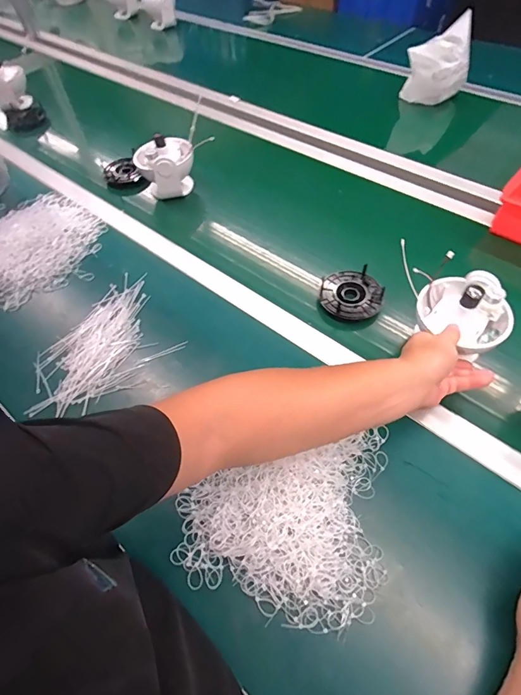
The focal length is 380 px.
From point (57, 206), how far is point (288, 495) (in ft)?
2.406

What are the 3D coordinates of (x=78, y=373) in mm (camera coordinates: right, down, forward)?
(-266, 38, 551)

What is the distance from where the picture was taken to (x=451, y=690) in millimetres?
338

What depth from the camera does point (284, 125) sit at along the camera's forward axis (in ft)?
2.855

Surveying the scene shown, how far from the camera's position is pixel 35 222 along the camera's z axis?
73.2 cm

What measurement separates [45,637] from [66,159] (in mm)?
1266

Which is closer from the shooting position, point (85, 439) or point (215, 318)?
point (85, 439)

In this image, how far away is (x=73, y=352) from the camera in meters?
0.574

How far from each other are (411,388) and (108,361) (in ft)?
1.385

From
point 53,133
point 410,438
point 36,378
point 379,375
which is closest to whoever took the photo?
point 379,375

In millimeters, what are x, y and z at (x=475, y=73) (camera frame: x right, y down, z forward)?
(598, -763, 1047)

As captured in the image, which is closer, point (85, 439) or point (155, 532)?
point (85, 439)

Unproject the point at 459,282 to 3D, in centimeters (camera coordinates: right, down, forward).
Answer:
(27.7, -9.0, 52.1)

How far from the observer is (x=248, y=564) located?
1.305ft

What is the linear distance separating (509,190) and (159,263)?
62.3cm

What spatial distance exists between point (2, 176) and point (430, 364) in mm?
921

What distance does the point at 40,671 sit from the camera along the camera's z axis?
0.175 meters

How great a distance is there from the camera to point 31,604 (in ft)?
0.602

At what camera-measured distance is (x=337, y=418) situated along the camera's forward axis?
381mm

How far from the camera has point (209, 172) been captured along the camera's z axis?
79.5 centimetres

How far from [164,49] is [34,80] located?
575 mm

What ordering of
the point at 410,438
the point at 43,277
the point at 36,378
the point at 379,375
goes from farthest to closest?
the point at 43,277, the point at 36,378, the point at 410,438, the point at 379,375

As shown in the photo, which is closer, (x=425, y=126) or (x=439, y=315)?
(x=439, y=315)
